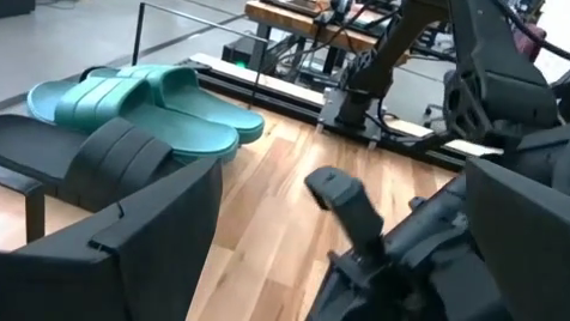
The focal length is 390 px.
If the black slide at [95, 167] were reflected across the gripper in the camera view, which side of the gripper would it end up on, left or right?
right
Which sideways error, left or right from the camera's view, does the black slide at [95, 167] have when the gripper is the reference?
left
